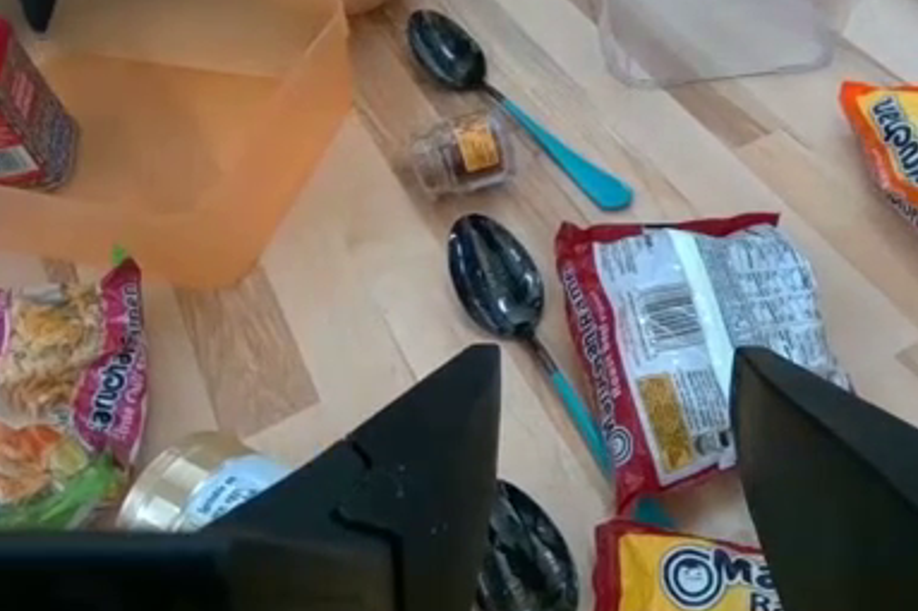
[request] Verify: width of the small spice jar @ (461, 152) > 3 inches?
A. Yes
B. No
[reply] B
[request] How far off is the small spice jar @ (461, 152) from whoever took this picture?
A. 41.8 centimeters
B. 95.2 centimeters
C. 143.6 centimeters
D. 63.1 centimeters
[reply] A
